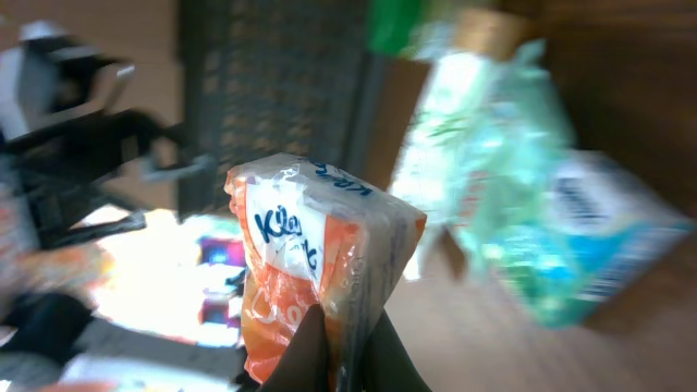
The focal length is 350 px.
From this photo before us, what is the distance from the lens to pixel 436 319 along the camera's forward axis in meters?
0.308

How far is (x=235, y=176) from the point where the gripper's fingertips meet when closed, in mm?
67

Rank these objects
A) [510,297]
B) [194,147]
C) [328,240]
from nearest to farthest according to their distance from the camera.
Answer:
[328,240]
[510,297]
[194,147]

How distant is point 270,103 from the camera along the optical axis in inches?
19.84

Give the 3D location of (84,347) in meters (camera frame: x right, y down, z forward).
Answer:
(-0.304, 0.178, 0.407)

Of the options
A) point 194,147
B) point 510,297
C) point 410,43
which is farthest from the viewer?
point 194,147

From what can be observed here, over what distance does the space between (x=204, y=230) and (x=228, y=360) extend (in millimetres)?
2277

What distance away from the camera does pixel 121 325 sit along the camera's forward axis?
453 mm

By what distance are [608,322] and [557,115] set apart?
101 millimetres

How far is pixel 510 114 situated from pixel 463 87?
57mm

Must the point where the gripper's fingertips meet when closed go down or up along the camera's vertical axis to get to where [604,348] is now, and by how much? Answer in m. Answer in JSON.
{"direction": "down", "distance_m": 0.036}

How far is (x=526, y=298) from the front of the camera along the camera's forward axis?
0.176m

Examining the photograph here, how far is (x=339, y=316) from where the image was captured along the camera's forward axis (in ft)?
0.258

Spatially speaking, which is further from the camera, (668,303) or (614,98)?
(614,98)

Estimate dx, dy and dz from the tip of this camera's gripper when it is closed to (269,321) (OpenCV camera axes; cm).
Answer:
(-2.5, 0.8, 2.4)

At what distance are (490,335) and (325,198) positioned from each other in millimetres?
202

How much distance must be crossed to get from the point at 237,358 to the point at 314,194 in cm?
47.4

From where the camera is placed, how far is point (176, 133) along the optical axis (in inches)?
12.92

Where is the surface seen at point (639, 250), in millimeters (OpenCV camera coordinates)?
(115, 22, 137)

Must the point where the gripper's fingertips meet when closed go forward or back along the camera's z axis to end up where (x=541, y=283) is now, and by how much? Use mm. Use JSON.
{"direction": "forward", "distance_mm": 72}

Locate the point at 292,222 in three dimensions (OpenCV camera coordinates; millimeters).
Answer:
(-15, 8, 101)

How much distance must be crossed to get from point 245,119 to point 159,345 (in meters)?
0.324

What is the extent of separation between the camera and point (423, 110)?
251 mm

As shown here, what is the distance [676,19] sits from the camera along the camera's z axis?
0.149 metres

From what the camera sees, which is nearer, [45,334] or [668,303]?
[668,303]

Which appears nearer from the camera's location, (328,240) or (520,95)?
(328,240)

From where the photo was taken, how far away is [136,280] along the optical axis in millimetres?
2512
